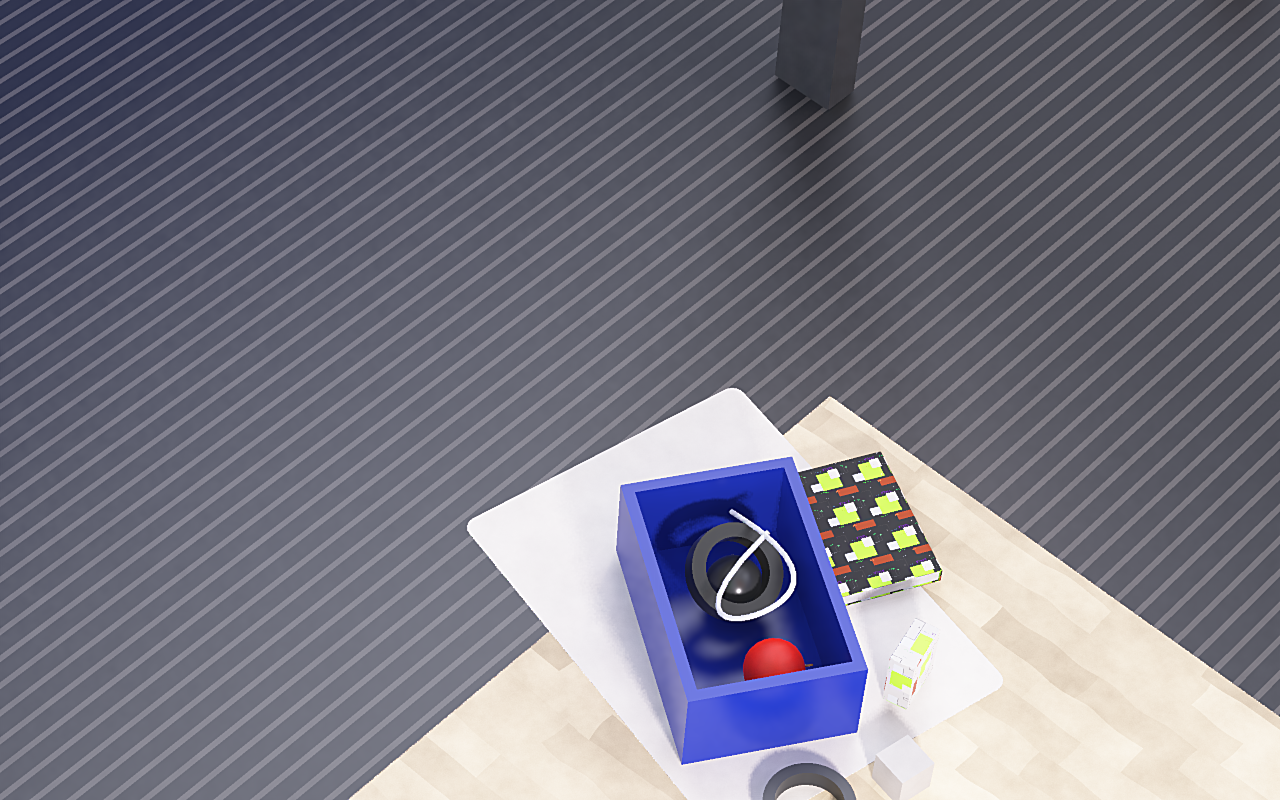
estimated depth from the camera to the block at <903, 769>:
3.43m.
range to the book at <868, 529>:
3.67m.
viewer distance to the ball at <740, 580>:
3.56m.
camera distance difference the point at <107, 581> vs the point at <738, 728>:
1.11m.
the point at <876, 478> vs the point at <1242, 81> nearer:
The point at <876, 478>.
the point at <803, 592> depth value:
3.60m.
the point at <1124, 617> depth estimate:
3.63m.
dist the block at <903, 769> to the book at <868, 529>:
0.34m.
